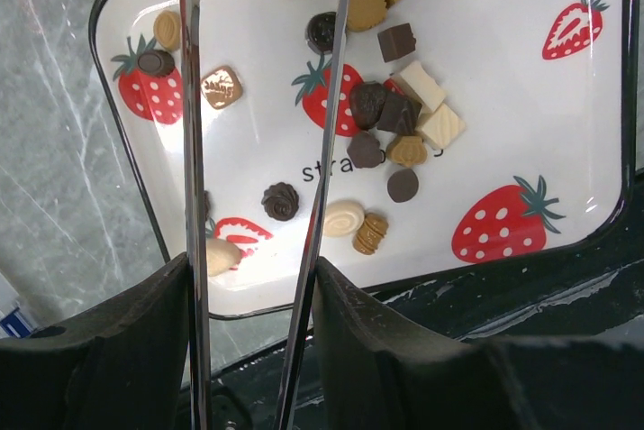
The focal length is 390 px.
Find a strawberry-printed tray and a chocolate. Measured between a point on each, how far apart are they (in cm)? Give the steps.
Strawberry-printed tray: at (524, 187), depth: about 29.7 cm
Chocolate: at (280, 200), depth: about 29.3 cm
Gap in the image plane: about 18.9 cm
Depth gap = 29.7 - 29.3 = 0.4 cm
Distance = sqrt(gap in the image plane^2 + depth gap^2) = sqrt(18.9^2 + 0.4^2) = 18.9 cm
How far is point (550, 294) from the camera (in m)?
0.325
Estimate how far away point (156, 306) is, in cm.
9.9
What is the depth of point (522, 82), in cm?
27.5
